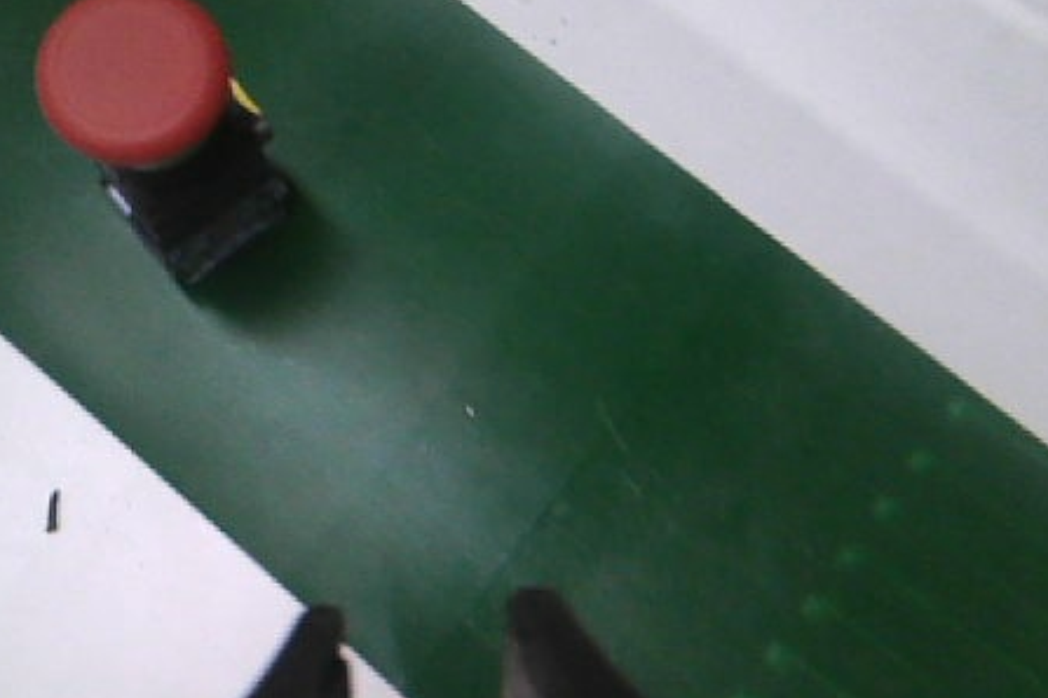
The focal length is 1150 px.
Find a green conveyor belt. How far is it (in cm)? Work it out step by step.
Position in the image: (514, 361)
Endpoints: (287, 582), (629, 133)
Size in the image = √((629 − 287)² + (582 − 133)²) = 564 px
Real size ≈ 14.5 cm
Distance = focal length × real size / size in the image = 1150 × 14.5 / 564 = 29.6 cm
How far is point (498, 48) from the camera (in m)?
0.311
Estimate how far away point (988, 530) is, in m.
0.278
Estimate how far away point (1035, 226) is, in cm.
36.9
